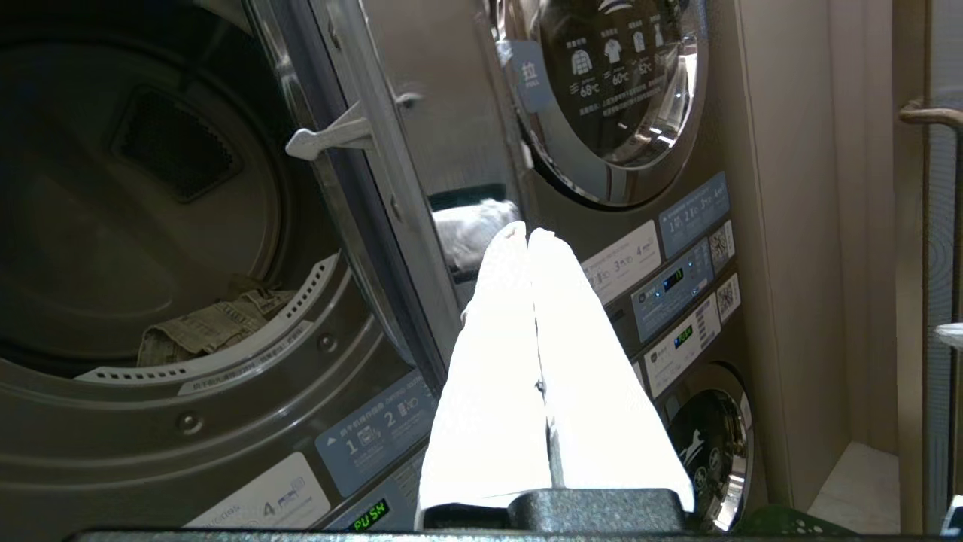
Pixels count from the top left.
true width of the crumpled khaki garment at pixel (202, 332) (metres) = 0.051
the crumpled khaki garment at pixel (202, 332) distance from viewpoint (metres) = 0.535
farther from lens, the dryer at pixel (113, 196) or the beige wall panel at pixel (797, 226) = beige wall panel
